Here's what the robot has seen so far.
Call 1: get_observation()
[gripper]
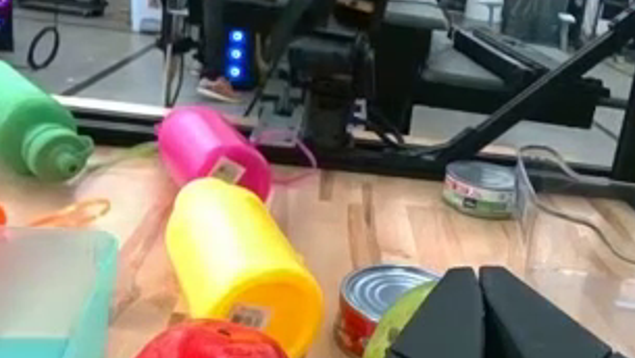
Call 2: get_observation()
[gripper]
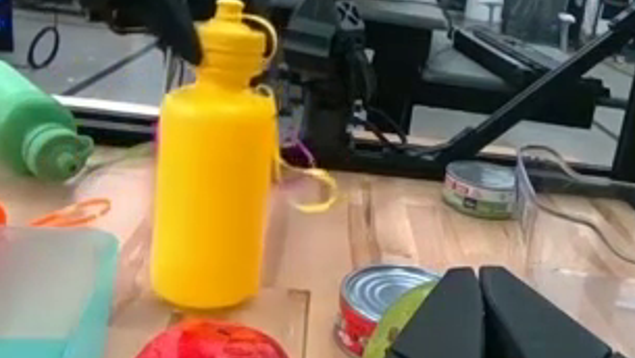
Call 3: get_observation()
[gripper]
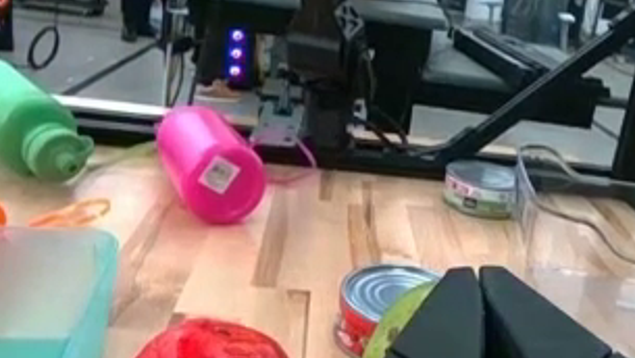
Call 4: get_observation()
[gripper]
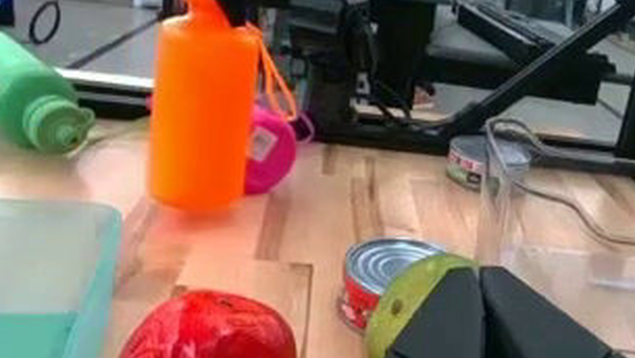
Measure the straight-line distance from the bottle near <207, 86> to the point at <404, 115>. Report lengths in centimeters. Somewhere around 37.7cm.
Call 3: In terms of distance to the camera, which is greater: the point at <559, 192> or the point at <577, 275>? The point at <559, 192> is farther.
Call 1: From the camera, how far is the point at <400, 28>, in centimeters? Depth: 105.9cm.
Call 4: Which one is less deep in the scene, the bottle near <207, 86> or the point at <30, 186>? The bottle near <207, 86>, by the look of it.
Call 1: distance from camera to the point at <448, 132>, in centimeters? Estimated at 109.4cm.
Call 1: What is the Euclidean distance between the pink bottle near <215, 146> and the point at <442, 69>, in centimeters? 66.6cm
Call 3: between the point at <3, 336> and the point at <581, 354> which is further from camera The point at <3, 336> sits farther back.
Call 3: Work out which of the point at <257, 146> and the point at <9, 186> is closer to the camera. The point at <9, 186> is closest.
